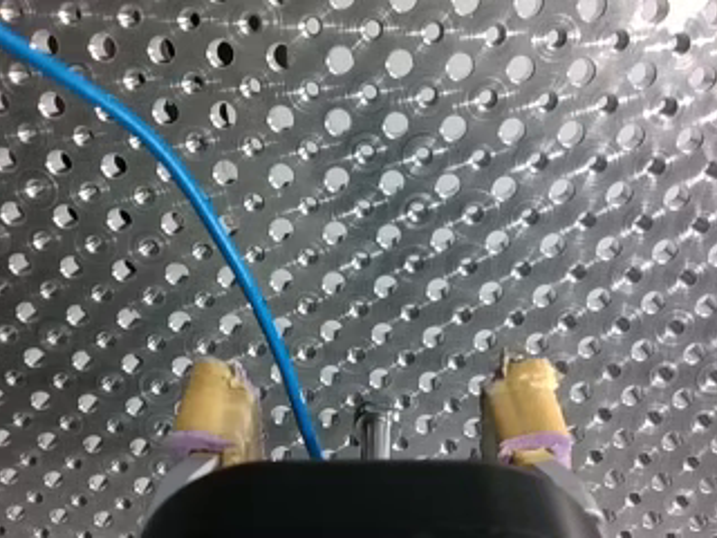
Prompt: Please tell me the depth of the slim steel post located at (370, 424) as seen from the camera.
1) 141 mm
2) 269 mm
Response: 2

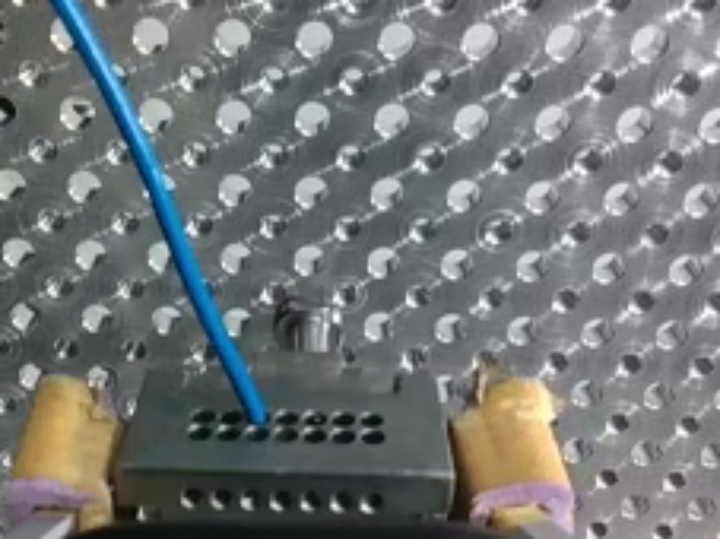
Prompt: Please tell me the depth of the point at (670, 166) as seen from the camera.
1) 167 mm
2) 251 mm
Response: 2

